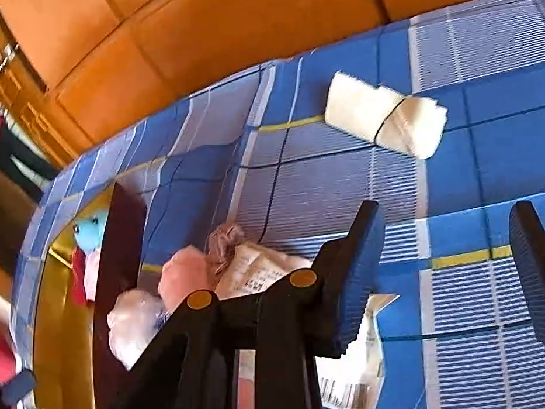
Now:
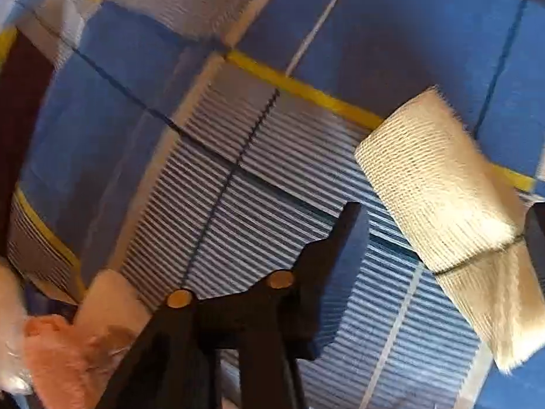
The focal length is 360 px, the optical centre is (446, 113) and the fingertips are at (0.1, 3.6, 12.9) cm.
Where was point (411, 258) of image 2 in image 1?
[369, 148]
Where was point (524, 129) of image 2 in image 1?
[399, 80]
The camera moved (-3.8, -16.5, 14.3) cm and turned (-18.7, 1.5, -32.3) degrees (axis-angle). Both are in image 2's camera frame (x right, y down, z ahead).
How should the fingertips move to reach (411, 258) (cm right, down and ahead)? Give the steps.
Same point in image 1: (369, 148)
Lens distortion: small
With the camera's turn undone = (369, 148) rotated by (18.7, -1.5, 32.3) degrees = (383, -17)
Disparity in y = -17 − 258 = -275 px
Pixels from centre = -17 − 113 = -130 px
Depth = (focal length × move down − pixels from centre × move ahead) ÷ disparity = (360 × (-16.5) − (-130) × 14.3) ÷ (-275) = (-5940 − (-1859)) ÷ (-275) = -4081 ÷ (-275) = 14.8 cm
Right of the camera ≈ -1.5 cm
Down from the camera ≈ 6.3 cm
Offset = (right, down, depth) − fingertips = (-1.5, 6.3, 14.8) − (0.1, 3.6, 12.9) = (-1.6, 2.7, 1.9) cm
Between the fingers? no
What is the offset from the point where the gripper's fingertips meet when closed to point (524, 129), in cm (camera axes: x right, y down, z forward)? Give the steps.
Same point in image 1: (399, 80)
Lens distortion: small
With the camera's turn undone = (399, 80) rotated by (18.7, -1.5, 32.3) degrees = (447, -66)
Disparity in y = -66 − 129 = -195 px
Pixels from centre = -66 − 113 = -179 px
Depth = (focal length × move down − pixels from centre × move ahead) ÷ disparity = (360 × (-16.5) − (-179) × 14.3) ÷ (-195) = (-5940 − (-2559.7)) ÷ (-195) = -3380.3 ÷ (-195) = 17.3 cm
Right of the camera = (x − centre x) × depth ÷ focal length = (524 − 446) × 17.3 ÷ 360 = 3.7 cm
Down from the camera = (y − centre y) × depth ÷ focal length = (129 − 113) × 17.3 ÷ 360 = 0.8 cm
Offset = (right, down, depth) − fingertips = (3.7, 0.8, 17.3) − (0.1, 3.6, 12.9) = (3.6, -2.8, 4.4) cm
Between the fingers? no
